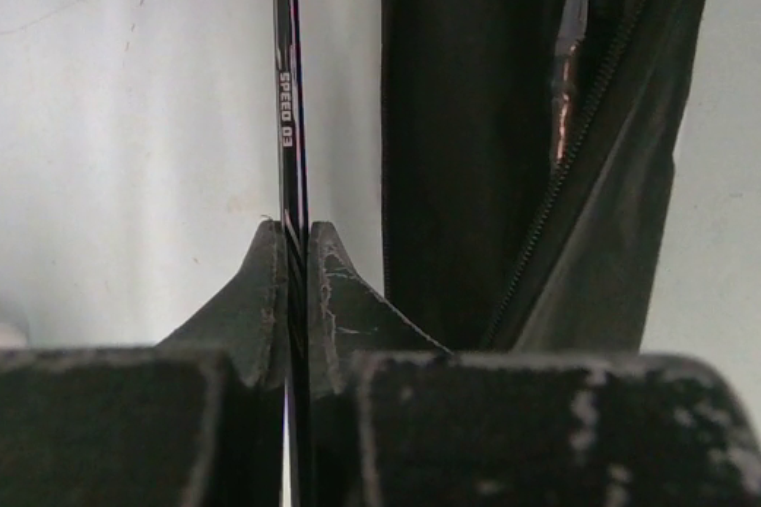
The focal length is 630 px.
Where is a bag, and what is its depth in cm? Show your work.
Location: (520, 208)
Endpoints: (383, 79), (690, 79)
Size in the image = 690 - 383 = 307 px
True size ≈ 13.5 cm
Distance from the camera = focal length · true size / size in the image = 630 · 13.5 / 307 = 27.7 cm
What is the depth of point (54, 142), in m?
0.358
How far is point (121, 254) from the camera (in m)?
0.339
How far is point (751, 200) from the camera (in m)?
0.261
